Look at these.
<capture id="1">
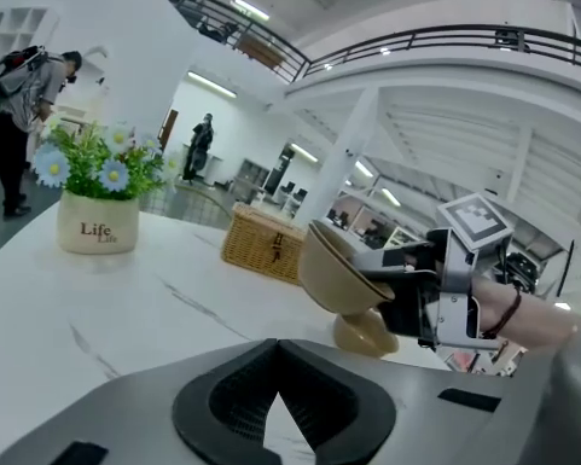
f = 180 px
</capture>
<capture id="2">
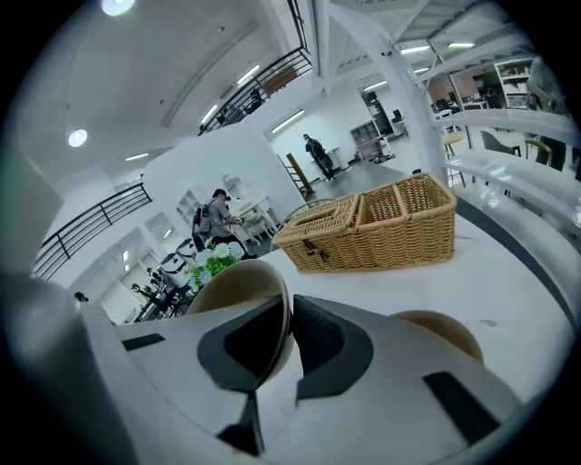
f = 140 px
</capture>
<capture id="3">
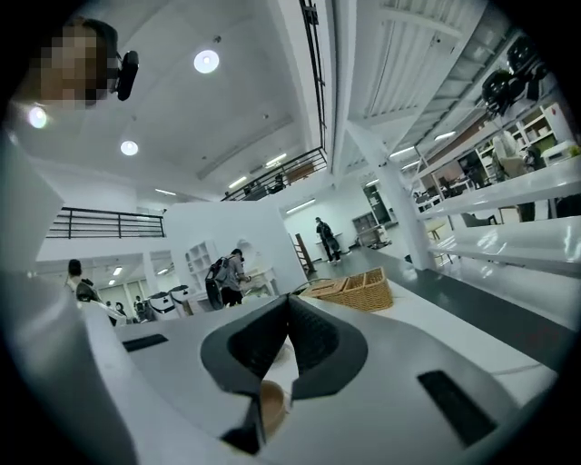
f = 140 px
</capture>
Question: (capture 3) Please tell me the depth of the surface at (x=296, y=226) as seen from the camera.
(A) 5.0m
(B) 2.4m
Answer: (A) 5.0m

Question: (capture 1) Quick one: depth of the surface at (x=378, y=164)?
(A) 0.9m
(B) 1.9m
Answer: (B) 1.9m

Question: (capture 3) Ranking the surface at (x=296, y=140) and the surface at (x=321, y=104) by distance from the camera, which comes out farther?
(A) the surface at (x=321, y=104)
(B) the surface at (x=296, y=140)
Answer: (B) the surface at (x=296, y=140)

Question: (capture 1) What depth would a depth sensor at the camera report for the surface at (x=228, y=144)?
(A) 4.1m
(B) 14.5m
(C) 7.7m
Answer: (A) 4.1m

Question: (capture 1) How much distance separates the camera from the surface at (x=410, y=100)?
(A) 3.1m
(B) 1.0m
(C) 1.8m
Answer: (C) 1.8m

